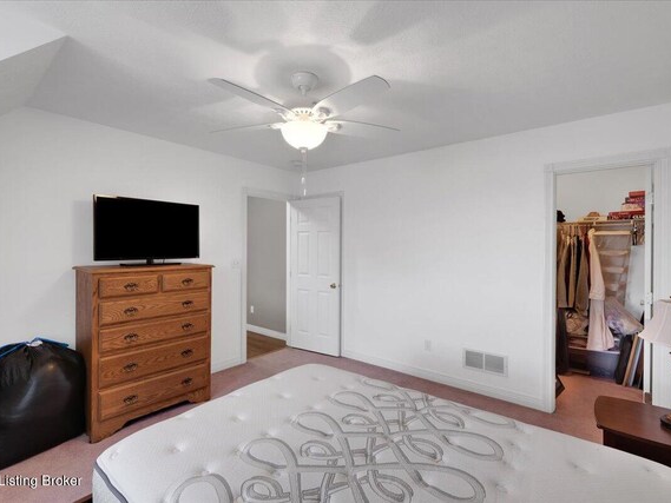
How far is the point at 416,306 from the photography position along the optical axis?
3.68 meters

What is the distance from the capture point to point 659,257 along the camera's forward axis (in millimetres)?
2516

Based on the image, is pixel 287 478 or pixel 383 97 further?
pixel 383 97

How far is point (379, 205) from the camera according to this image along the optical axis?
3.96 meters

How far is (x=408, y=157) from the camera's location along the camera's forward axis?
3722 mm

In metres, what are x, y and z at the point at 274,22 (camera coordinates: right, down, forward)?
(-0.29, -1.07, 1.56)

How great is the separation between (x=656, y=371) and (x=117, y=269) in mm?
4082

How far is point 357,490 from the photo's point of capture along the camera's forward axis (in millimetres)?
1128

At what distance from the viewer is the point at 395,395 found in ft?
6.13

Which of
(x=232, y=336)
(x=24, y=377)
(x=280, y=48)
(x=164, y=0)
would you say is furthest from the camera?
(x=232, y=336)

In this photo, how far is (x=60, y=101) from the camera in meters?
2.37

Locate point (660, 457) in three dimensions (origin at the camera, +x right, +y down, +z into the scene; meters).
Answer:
(1.54, 0.97, 1.63)

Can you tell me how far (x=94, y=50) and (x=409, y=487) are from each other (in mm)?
2486

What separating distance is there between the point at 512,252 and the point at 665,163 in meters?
1.18

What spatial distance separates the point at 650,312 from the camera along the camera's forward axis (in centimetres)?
264

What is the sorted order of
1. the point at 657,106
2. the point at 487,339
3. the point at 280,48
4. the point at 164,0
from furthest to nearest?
the point at 487,339
the point at 657,106
the point at 280,48
the point at 164,0

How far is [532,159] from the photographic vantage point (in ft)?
9.79

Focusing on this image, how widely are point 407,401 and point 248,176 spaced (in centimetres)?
315

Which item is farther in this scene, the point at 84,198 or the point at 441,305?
the point at 441,305

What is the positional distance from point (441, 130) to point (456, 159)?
19.7 inches

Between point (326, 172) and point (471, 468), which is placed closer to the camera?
point (471, 468)

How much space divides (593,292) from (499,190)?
1.84m

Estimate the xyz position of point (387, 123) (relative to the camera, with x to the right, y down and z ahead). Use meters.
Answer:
(0.43, -1.08, 2.83)
